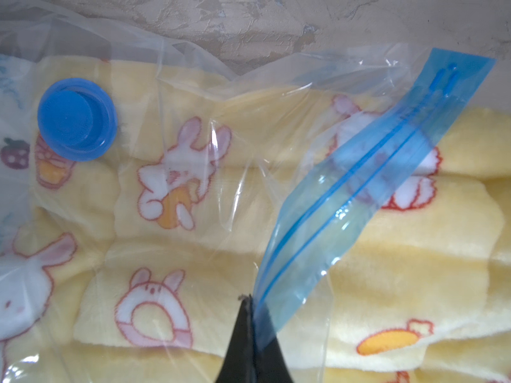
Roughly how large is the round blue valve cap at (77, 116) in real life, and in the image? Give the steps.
True span ≈ 6.6 cm
Edges: (77, 78), (77, 161)
Span in the image = 161 − 78 = 83 px
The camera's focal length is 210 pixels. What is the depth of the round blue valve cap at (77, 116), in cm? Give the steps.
Depth = focal length × true span / span in the image = 210 × 6.6 / 83 = 16.7 cm
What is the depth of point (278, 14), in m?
0.254
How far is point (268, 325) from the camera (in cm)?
7.7
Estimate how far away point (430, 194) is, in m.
0.112
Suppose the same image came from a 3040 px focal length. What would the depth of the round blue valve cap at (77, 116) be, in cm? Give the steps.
Depth = focal length × true span / span in the image = 3040 × 6.6 / 83 = 241.7 cm
